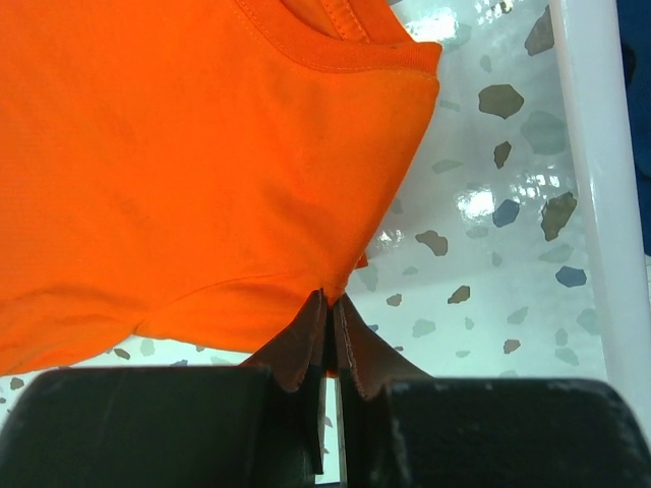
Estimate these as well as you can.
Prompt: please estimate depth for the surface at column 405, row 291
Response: 240 millimetres

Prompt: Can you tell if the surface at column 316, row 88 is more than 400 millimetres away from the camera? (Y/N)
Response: N

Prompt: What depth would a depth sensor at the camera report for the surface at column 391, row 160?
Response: 194 millimetres

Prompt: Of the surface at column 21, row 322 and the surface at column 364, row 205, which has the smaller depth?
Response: the surface at column 364, row 205

